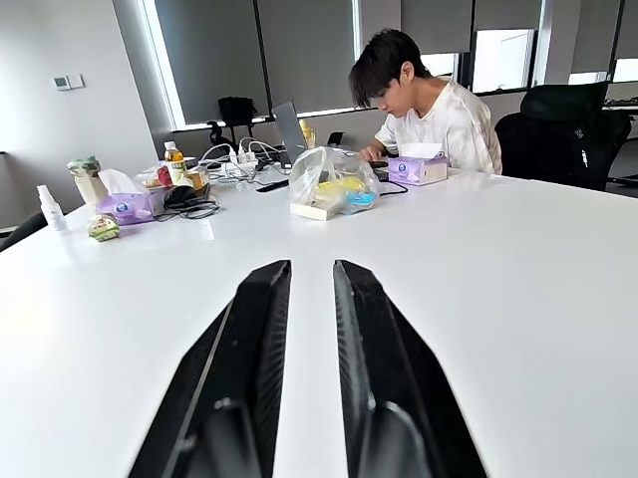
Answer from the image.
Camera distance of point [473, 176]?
About 0.816 m.
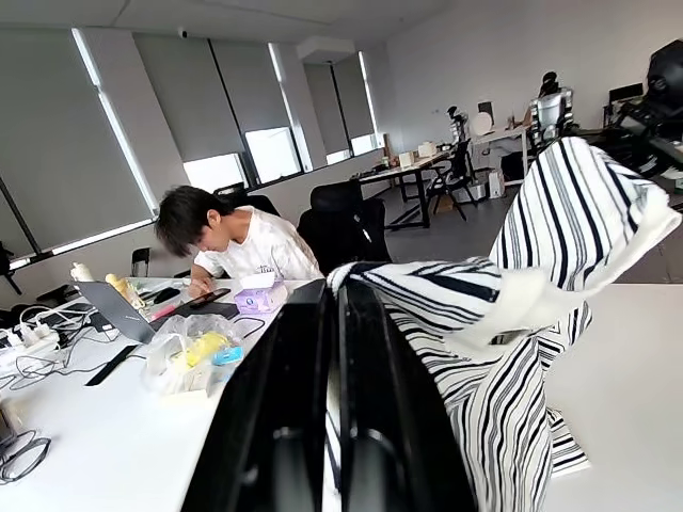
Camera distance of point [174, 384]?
About 0.584 m.
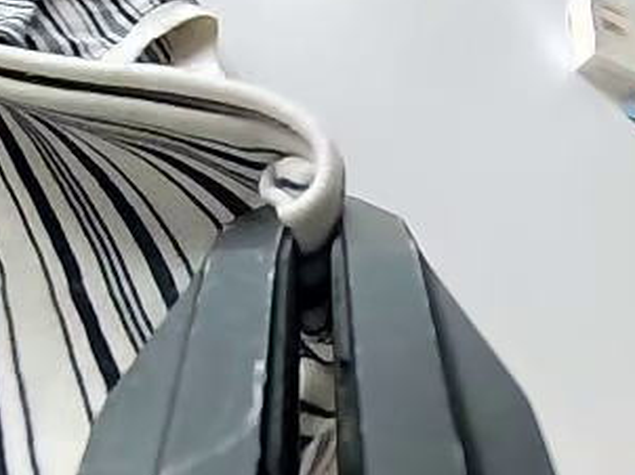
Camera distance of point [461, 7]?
About 0.499 m.
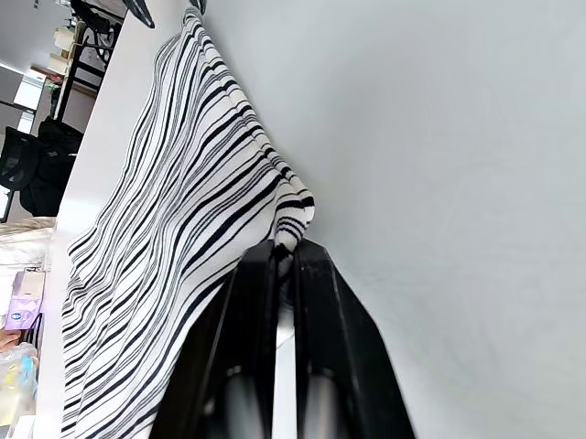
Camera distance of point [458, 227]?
About 0.080 m.
